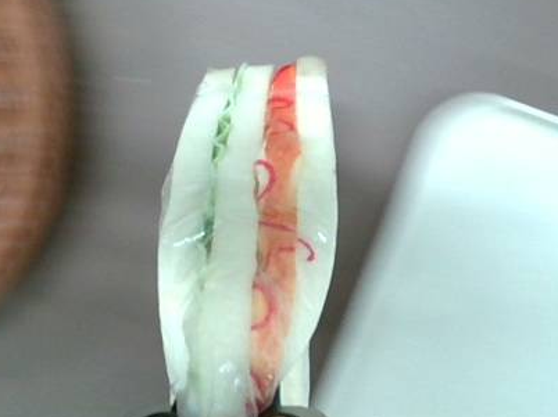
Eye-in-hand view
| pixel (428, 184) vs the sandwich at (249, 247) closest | The sandwich at (249, 247). |
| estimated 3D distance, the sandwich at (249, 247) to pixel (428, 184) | 7.0 inches. |
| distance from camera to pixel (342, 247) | 11.9 inches. |
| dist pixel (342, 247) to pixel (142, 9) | 6.5 inches. |
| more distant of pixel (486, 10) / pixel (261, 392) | Pixel (486, 10). |
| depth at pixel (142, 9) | 11.0 inches. |
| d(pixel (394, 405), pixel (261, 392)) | 8.6 inches. |
